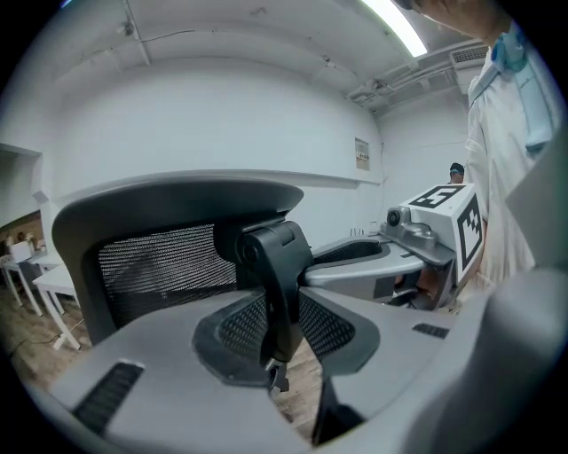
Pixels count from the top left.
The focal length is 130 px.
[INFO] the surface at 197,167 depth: 115.4cm
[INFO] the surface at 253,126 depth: 128.6cm
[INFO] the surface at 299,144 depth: 152.9cm
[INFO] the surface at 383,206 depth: 233.2cm
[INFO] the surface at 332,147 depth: 171.7cm
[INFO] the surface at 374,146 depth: 204.7cm
